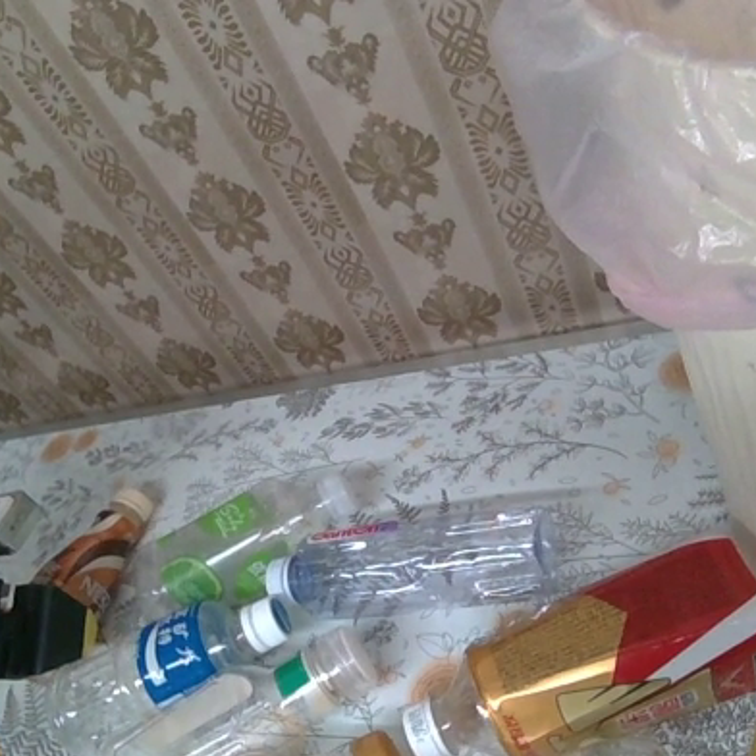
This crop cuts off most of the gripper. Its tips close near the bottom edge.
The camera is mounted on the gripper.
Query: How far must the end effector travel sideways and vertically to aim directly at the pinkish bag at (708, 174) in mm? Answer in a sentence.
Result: Aligning the claw with the pinkish bag at (708, 174) in the end effector's frame takes 85mm to the right and 58mm up.
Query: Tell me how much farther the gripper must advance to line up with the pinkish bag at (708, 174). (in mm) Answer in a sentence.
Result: The forward distance from the fingertips along the gripper's axis to the pinkish bag at (708, 174) is 129mm.
